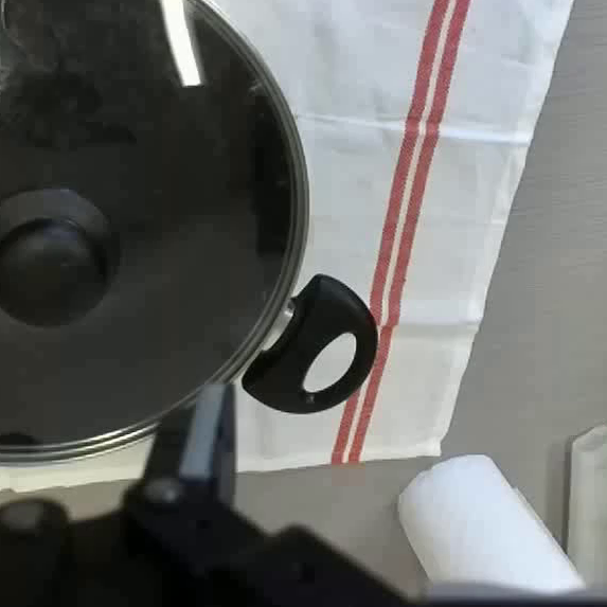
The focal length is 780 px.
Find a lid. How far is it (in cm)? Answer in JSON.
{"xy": [13, 189], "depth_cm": 31.6}
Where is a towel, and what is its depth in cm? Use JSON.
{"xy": [404, 32], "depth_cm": 46.2}
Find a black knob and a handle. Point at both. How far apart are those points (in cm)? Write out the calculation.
Black knob: at (46, 242), depth ~ 29.8 cm
Handle: at (333, 313), depth ~ 39.5 cm
Gap in the image plane ~ 11.7 cm
Depth gap = 39.5 - 29.8 = 9.7 cm
Straight-line distance = sqrt(gap in the image plane**2 + depth gap**2) = sqrt(11.7**2 + 9.7**2) = 15.2 cm
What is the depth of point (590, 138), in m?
0.525
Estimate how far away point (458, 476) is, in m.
0.565
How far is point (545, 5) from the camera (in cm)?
47.7
